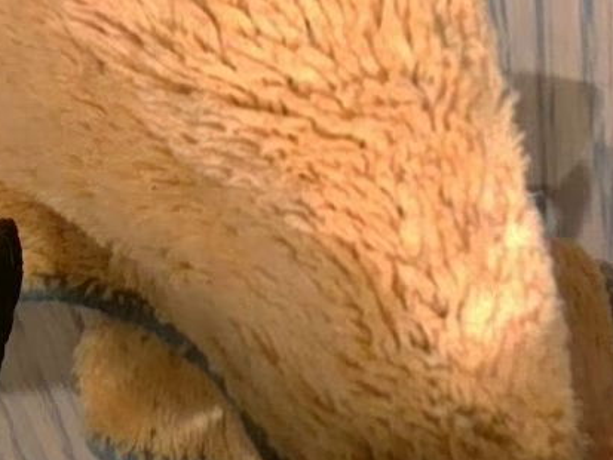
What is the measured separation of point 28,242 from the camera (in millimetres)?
126

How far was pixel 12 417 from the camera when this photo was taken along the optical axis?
15.8 cm

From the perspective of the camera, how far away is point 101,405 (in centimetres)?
14.4

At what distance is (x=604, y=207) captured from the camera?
166mm

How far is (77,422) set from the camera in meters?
0.162

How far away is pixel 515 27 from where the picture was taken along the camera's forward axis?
0.143 meters

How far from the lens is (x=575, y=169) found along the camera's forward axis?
16.1 centimetres
